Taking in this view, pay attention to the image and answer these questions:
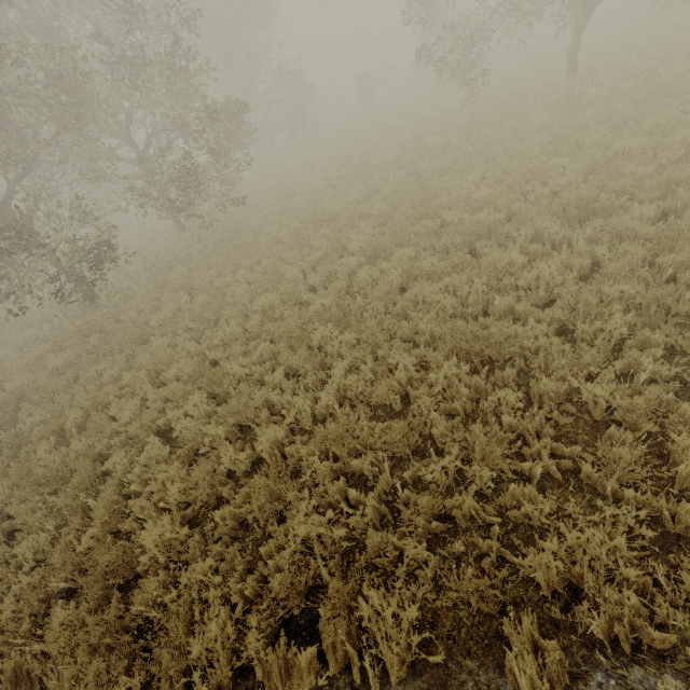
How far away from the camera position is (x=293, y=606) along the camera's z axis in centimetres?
366

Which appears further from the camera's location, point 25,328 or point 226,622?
point 25,328

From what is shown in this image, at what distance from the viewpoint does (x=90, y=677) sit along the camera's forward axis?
3385 mm

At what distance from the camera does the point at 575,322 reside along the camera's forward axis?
5.04 meters

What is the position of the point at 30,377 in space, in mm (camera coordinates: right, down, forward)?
(-9273, 970, 10180)

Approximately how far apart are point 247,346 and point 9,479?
207 inches

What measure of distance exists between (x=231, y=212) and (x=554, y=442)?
1687 cm

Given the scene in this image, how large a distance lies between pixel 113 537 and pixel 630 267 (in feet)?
29.3

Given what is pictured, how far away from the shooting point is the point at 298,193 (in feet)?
54.4

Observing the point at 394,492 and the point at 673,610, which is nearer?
the point at 673,610

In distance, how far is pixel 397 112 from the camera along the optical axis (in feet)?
75.3

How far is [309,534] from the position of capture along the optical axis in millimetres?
3854

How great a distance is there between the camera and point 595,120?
9.99 metres

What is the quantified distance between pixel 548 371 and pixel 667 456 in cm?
146

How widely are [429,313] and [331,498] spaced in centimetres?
377

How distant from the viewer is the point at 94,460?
6711 millimetres

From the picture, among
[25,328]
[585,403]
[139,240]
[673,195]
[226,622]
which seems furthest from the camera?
[139,240]

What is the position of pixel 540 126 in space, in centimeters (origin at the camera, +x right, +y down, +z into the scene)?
(653, -728, 1151)

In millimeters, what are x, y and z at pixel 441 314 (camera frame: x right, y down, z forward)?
(1734, -552, 6199)

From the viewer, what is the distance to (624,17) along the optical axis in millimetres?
19766

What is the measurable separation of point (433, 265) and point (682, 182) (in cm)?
485

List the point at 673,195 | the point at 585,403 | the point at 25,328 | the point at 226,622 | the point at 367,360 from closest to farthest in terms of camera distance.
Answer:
the point at 226,622 < the point at 585,403 < the point at 367,360 < the point at 673,195 < the point at 25,328
